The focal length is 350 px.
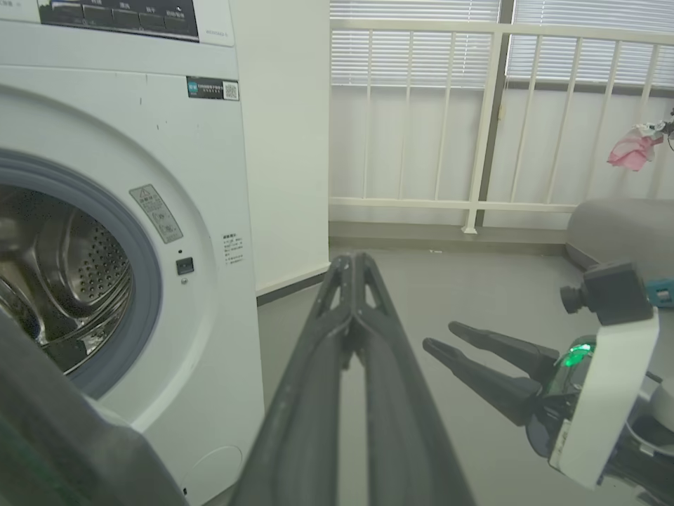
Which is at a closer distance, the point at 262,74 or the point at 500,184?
the point at 262,74

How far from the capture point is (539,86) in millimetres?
1623

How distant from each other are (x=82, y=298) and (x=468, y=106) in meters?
1.77

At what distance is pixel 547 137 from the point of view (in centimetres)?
171.1

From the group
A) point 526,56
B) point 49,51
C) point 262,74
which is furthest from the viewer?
point 526,56

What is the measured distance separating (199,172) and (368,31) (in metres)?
1.60

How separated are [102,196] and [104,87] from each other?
121 millimetres

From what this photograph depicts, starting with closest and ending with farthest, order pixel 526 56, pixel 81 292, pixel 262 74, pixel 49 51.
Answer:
pixel 49 51, pixel 81 292, pixel 262 74, pixel 526 56

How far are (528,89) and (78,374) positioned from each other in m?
2.00

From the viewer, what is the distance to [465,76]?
5.444 feet

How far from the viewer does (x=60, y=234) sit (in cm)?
70.6

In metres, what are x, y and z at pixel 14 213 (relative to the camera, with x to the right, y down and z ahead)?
(-0.601, -0.073, 0.654)

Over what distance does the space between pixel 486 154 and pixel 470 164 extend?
9.7cm

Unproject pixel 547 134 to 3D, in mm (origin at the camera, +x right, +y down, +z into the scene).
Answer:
(1094, -617, 1707)

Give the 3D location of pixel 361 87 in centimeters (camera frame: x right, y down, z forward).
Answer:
(12.5, -86.9, 178.5)

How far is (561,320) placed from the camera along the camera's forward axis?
47.00 inches

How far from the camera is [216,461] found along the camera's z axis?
24.59 inches

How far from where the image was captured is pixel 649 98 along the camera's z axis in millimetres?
1538

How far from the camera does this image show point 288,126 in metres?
1.19

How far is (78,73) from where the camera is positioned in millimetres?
352

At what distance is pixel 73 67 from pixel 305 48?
0.96 metres

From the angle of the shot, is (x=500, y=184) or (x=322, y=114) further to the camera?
(x=500, y=184)

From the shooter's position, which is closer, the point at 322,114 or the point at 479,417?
the point at 479,417
